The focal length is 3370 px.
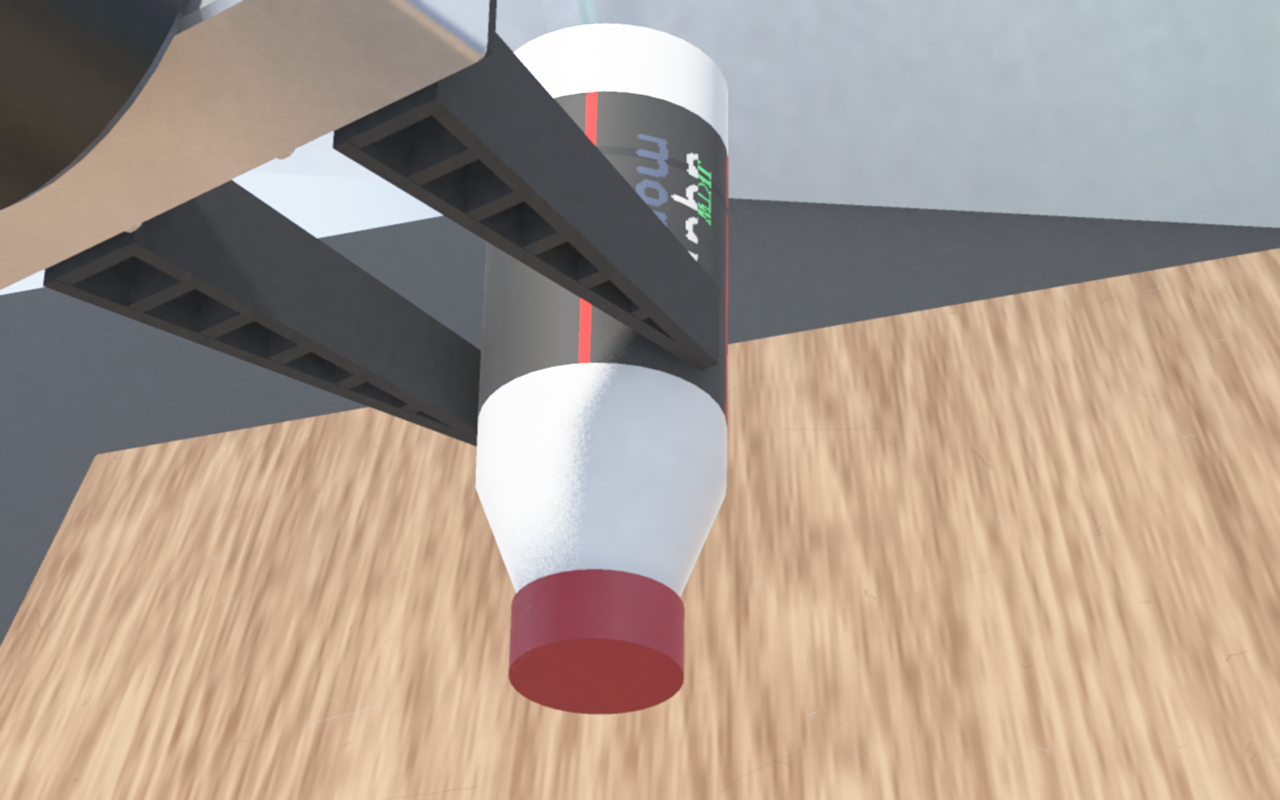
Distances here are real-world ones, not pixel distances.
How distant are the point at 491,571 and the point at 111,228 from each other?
2.079 ft

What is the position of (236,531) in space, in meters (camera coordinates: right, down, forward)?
(-0.150, 0.049, 1.251)

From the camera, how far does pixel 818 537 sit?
113.7 centimetres

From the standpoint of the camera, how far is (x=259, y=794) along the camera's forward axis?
1.028 meters

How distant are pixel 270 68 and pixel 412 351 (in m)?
0.108

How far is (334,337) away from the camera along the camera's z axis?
1.910ft

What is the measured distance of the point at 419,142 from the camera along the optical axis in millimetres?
534

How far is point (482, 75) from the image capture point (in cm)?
52.8

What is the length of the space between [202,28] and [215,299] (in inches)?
3.26

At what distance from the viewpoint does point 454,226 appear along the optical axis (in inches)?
187.45

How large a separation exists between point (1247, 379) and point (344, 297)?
667 mm

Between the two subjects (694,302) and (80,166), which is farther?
(694,302)

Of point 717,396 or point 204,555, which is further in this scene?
point 204,555

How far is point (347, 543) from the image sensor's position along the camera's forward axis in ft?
3.994

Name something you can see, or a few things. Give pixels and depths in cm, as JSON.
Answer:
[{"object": "bottle", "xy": [606, 397], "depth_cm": 57.6}]

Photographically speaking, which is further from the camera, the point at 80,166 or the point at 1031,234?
the point at 1031,234

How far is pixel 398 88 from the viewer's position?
1.652ft

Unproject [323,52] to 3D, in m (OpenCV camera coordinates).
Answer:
(-0.047, -0.051, 0.496)
